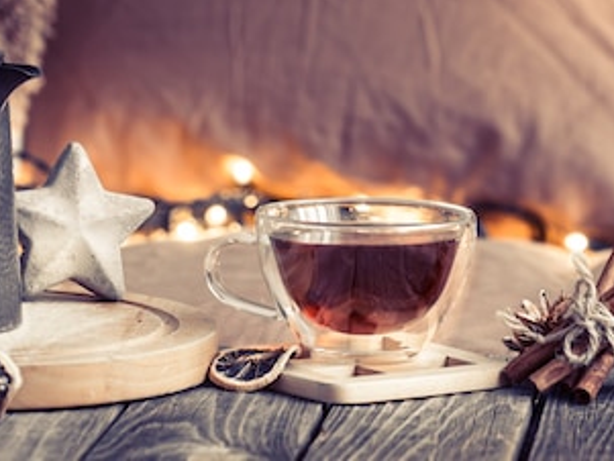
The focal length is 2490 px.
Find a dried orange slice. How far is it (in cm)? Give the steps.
Pixel: (249, 368)
Edges: (209, 376), (298, 349)
Size in pixels = sqrt((298 - 209)^2 + (376 - 349)^2) = 93 px
True size ≈ 4.2 cm
Depth = focal length * true size / size in pixels = 2490 * 4.2 / 93 = 112.5 cm
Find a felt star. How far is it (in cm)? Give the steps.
Pixel: (76, 229)
Edges: (74, 280), (80, 145)
Size in pixels = sqrt((80 - 74)^2 + (280 - 145)^2) = 135 px
True size ≈ 6.4 cm
Depth = focal length * true size / size in pixels = 2490 * 6.4 / 135 = 118.0 cm
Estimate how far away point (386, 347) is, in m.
1.131
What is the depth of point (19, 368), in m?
1.047
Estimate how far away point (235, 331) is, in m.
1.413
